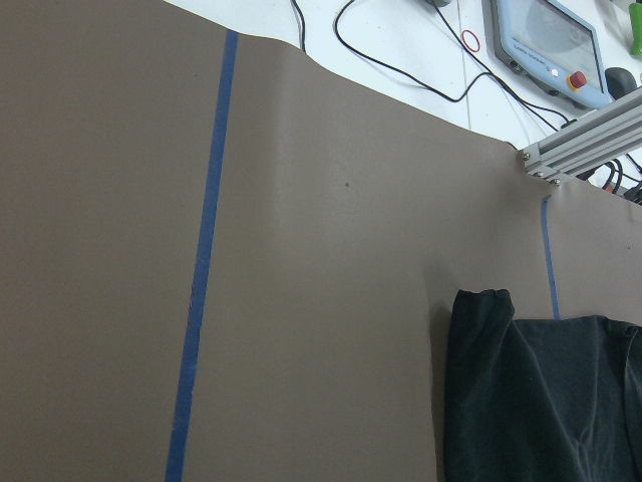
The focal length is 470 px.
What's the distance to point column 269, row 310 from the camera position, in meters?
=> 0.346 m
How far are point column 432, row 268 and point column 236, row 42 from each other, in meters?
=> 0.269 m
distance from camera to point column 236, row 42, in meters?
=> 0.401 m
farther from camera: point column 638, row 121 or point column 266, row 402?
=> Point column 638, row 121
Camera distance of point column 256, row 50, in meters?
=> 0.409 m
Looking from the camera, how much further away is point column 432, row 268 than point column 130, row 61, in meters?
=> 0.096 m
